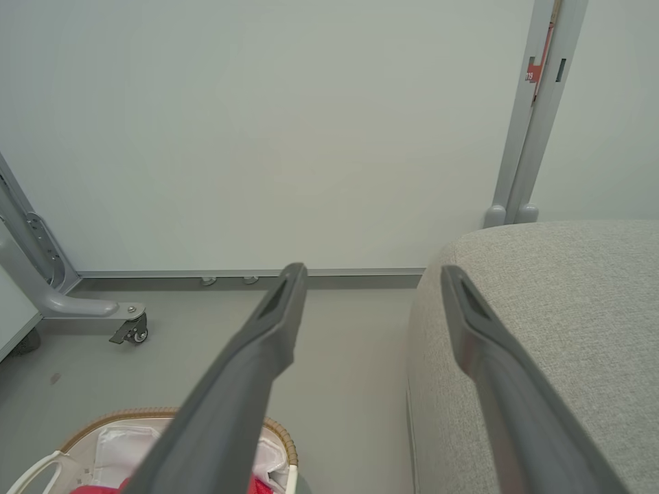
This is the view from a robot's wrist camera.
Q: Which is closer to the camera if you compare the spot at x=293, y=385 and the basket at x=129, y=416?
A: The basket at x=129, y=416 is nearer.
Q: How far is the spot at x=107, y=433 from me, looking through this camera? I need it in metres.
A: Somewhere near 0.436 metres.
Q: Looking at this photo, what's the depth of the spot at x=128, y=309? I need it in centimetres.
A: 71.6 centimetres.
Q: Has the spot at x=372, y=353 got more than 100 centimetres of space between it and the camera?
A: No.
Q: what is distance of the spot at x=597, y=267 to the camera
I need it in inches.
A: I'd say 11.5 inches.
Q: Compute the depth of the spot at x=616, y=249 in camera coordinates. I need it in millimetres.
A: The spot at x=616, y=249 sits about 307 millimetres away.
